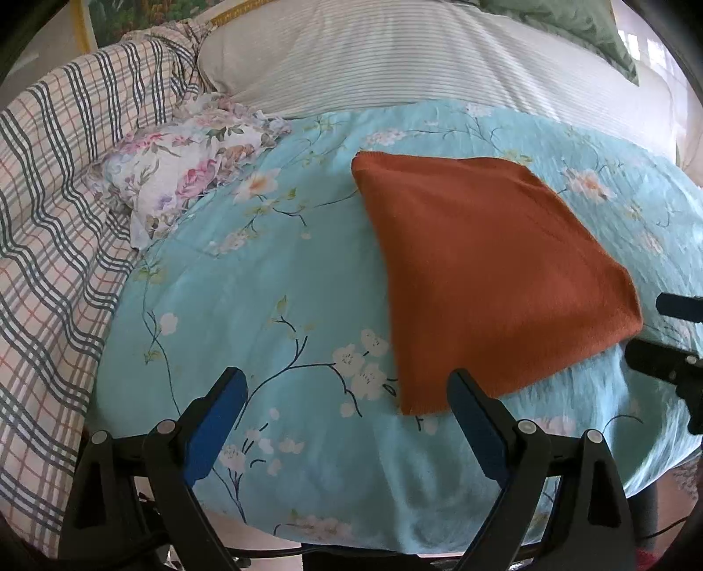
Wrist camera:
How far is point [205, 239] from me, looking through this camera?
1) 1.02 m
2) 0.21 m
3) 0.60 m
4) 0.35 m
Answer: 4) 0.35 m
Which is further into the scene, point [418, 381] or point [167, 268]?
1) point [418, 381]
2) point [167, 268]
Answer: 2) point [167, 268]
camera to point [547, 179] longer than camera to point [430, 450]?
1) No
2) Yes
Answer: 2) Yes
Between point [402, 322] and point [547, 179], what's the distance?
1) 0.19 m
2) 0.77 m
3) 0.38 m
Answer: 3) 0.38 m
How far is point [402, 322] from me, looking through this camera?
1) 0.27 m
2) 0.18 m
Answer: 2) 0.18 m
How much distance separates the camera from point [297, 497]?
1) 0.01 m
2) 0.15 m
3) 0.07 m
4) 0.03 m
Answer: 2) 0.15 m
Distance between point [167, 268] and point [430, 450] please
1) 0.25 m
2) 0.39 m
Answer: 2) 0.39 m
